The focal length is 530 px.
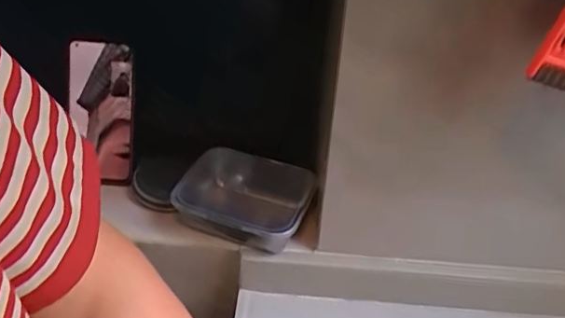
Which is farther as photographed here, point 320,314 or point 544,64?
point 320,314

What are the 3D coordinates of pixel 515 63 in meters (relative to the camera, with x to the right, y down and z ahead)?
(0.212, -0.087, 0.487)

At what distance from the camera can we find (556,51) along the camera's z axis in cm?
34.5

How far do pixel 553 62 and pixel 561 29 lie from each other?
2.2 cm

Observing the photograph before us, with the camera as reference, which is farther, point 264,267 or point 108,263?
point 264,267

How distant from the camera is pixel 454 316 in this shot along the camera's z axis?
55.6 cm

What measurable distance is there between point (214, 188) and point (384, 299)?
0.228 m

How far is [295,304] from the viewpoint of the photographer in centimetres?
56.7

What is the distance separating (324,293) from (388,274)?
7.2 cm

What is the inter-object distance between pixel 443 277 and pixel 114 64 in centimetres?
42.0

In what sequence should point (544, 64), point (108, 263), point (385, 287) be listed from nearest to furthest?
1. point (108, 263)
2. point (544, 64)
3. point (385, 287)

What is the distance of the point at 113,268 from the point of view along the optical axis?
0.314 metres

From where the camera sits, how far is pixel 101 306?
0.310 metres

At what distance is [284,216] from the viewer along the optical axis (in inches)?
23.55

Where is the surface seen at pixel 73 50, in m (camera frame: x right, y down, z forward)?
(-0.235, -0.122, 0.598)

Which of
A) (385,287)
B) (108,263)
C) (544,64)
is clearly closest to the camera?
(108,263)

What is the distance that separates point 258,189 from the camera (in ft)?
1.948

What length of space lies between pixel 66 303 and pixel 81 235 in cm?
5.2

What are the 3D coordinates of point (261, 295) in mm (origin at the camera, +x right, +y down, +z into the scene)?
(-23, 146, 572)

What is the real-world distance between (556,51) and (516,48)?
0.123 meters

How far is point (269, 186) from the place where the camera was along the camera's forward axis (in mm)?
589

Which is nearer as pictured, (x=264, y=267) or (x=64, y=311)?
(x=64, y=311)

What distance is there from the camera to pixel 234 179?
1.992 feet
